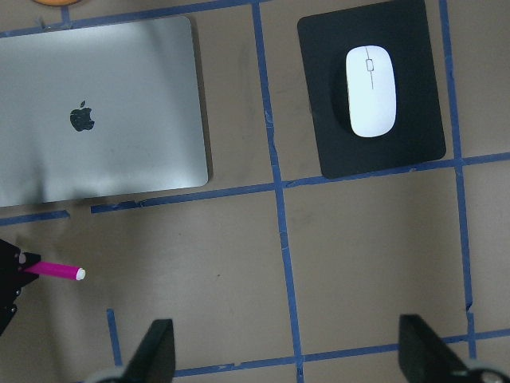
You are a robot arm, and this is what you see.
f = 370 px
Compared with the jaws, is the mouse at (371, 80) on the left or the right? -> Right.
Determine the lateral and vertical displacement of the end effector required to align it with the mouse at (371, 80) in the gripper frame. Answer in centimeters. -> 12.8 centimeters right, 15.9 centimeters up.
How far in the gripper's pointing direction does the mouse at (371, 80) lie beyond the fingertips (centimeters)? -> ~31.3 centimeters.
